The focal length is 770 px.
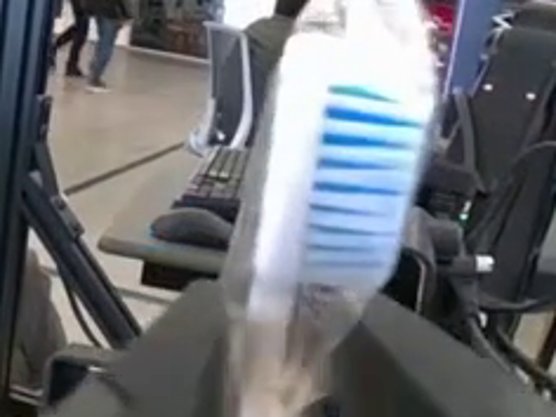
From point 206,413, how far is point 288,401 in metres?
0.026

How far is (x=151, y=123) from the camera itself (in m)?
4.708

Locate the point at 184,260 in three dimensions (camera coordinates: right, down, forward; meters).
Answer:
(-0.124, 0.067, 0.995)

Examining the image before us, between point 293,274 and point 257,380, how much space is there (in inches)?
0.61

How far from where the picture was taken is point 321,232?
9.4 cm

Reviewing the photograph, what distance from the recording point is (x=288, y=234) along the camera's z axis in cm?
9.4

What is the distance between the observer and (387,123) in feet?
0.297

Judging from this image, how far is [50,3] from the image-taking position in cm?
53.0

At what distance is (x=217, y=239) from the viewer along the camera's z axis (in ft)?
3.321

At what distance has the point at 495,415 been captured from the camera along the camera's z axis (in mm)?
69

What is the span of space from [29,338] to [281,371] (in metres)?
0.583

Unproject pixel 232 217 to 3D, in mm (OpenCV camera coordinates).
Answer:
(-66, 12, 1056)

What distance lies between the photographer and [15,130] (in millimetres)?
544

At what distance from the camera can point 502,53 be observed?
0.440 meters

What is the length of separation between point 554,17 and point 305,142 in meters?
0.456

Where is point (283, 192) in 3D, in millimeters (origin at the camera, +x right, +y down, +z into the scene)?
(0, -2, 92)
